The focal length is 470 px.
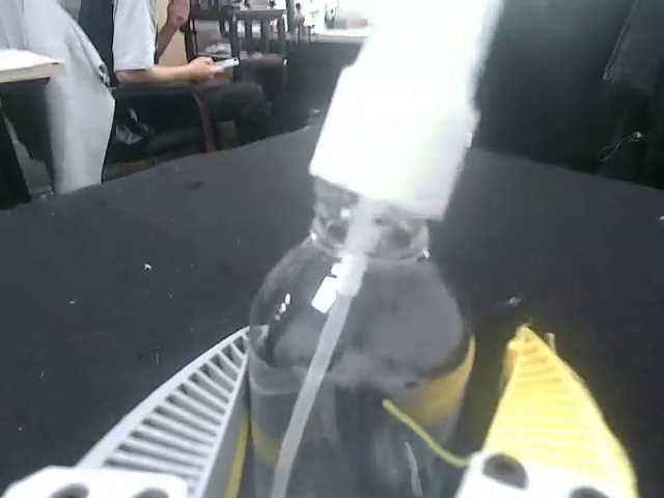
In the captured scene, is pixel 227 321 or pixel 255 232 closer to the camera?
pixel 227 321

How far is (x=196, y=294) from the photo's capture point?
249mm

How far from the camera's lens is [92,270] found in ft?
0.883

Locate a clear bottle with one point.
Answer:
(354, 341)

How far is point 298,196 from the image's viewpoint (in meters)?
0.361

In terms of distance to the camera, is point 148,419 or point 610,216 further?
point 610,216

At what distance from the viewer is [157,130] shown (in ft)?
4.228

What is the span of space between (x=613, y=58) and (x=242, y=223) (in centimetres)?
39.3

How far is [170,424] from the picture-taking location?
0.088m

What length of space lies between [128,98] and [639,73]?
3.675 feet

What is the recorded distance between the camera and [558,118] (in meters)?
0.526

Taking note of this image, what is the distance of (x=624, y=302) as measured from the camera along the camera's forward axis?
0.247 meters

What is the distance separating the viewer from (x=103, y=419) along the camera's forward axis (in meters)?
0.179

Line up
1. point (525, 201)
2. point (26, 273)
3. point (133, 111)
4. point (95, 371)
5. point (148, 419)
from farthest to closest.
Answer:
point (133, 111), point (525, 201), point (26, 273), point (95, 371), point (148, 419)

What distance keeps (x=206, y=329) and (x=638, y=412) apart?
0.604 ft

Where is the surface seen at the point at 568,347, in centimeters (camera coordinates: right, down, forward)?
(11.3, 4.7, 21.6)

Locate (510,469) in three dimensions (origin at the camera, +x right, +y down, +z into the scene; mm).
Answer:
(30, 36, 75)

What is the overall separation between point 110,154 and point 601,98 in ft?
3.679
